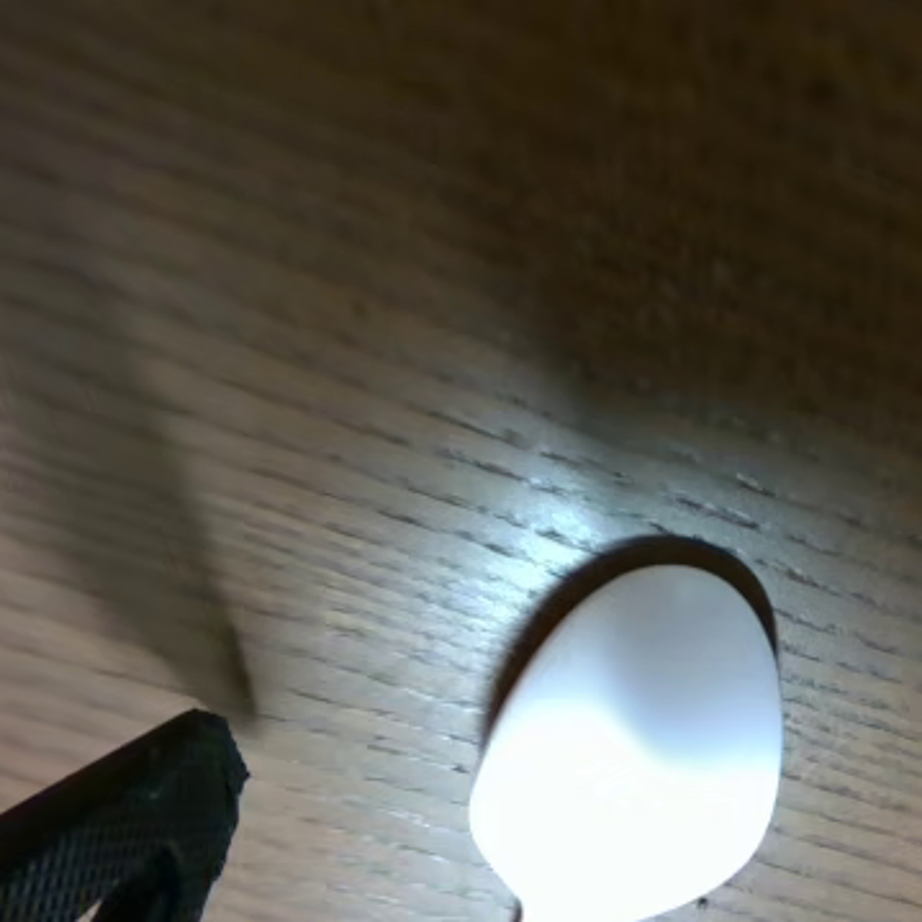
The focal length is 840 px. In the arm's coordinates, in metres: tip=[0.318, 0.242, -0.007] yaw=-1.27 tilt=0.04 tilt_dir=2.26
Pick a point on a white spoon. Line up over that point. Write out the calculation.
White spoon: at (627, 774)
Going straight down, the gripper lands at: (571, 758)
Offset right in the picture ≈ 0.007 m
Offset up in the picture ≈ 0.002 m
Picture right, in the arm's axes = (cos(yaw), sin(yaw)) = (cos(-1.27), sin(-1.27)) = (0.296, -0.955)
Picture up, in the arm's axes = (-sin(yaw), cos(yaw)) = (0.955, 0.296)
Move = offset right × picture right + offset up × picture up = 0.007 × (0.296, -0.955) + 0.002 × (0.955, 0.296) = (0.004, -0.006) m
Target = tip + move = (0.318, 0.242) + (0.004, -0.006) = (0.322, 0.236) m
Distance to move = √(0.004² + (-0.006)²) = 0.007 m
Lined up to begin with (within 0.02 m)? 0.007 < 0.02, so yes
